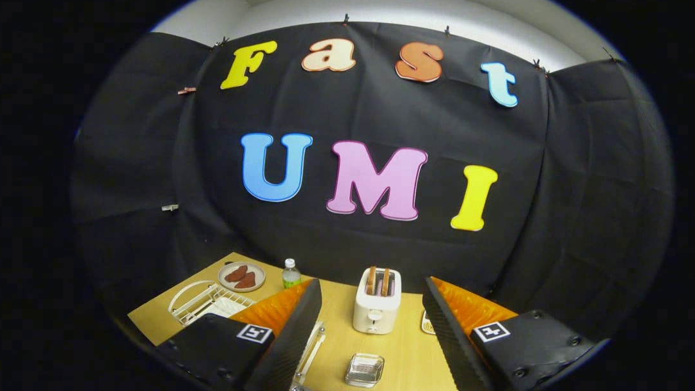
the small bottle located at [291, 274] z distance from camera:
570 millimetres.
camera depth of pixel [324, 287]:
730 millimetres.
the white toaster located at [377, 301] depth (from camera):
468 millimetres.
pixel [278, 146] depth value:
790 millimetres.
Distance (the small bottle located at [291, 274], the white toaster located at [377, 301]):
265 millimetres.
